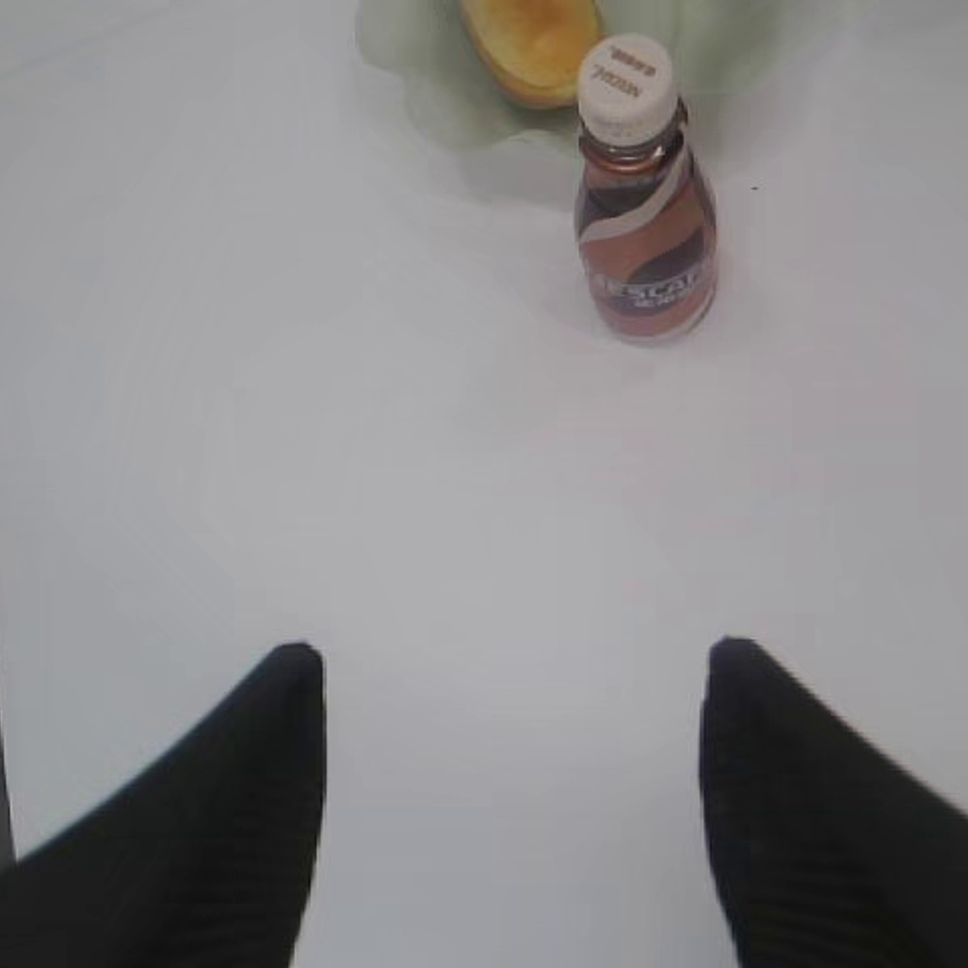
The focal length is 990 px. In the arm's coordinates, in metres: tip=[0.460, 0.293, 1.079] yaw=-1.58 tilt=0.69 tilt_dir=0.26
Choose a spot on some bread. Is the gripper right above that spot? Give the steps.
Bread: at (535, 41)
Going straight down, the gripper lands at: (660, 740)
Offset right in the image ≈ -0.041 m
Offset up in the image ≈ 0.306 m
Image right, in the arm's axes = (cos(yaw), sin(yaw)) = (cos(-1.58), sin(-1.58)) = (-0.009, -1.000)
Image up, in the arm's axes = (-sin(yaw), cos(yaw)) = (1.000, -0.009)
Move = offset right · image right + offset up · image up = -0.041 · (-0.009, -1.000) + 0.306 · (1.000, -0.009) = (0.306, 0.038) m
Target = tip + move = (0.460, 0.293) + (0.306, 0.038) = (0.766, 0.331) m
Distance to move = √(0.306² + 0.038²) = 0.308 m
Lined up (within 0.02 m)? 0.308 ≥ 0.02, so no
